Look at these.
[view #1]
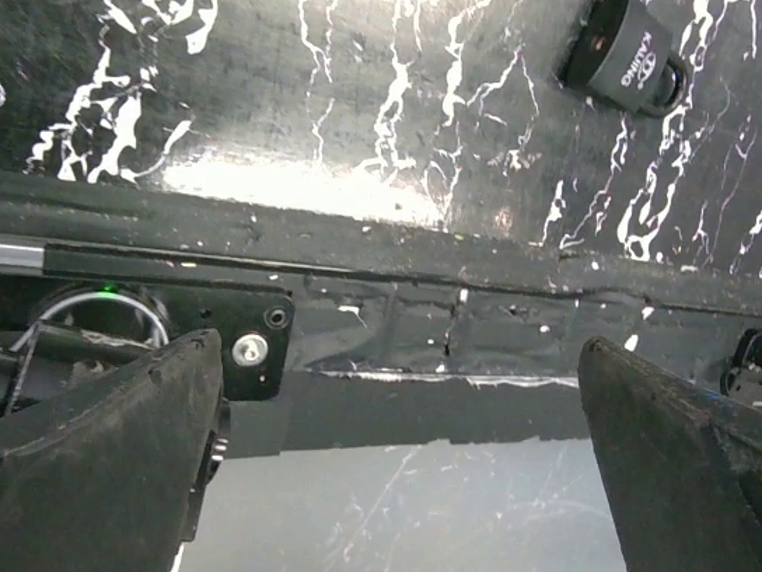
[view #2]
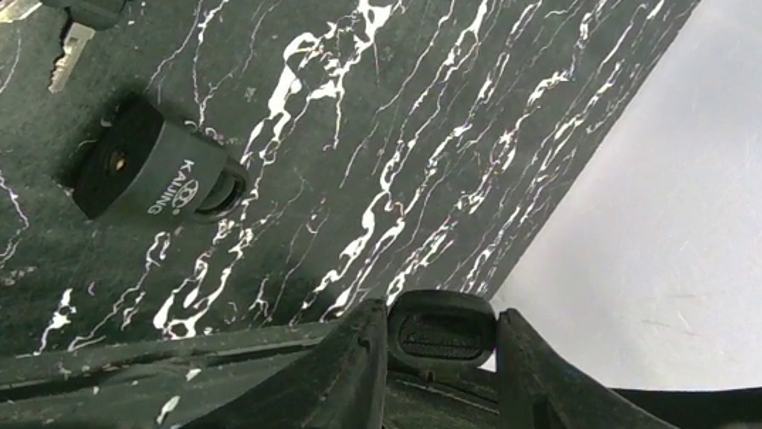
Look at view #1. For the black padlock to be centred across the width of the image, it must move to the left.
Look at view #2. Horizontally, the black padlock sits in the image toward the left.
